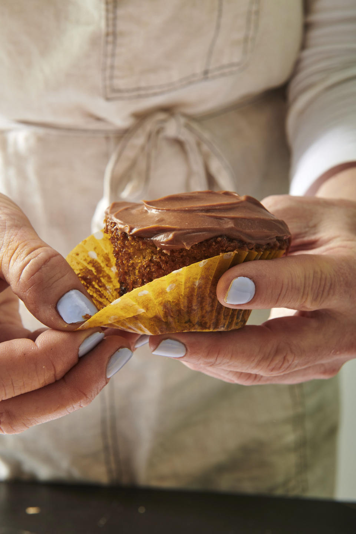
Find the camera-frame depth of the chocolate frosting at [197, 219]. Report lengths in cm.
23.3 cm

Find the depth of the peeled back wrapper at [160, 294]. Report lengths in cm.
23.1 cm

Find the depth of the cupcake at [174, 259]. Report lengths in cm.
23.9 cm

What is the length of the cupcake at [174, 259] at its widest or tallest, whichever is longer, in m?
0.077 m

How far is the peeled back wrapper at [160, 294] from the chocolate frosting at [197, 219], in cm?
3.0 cm

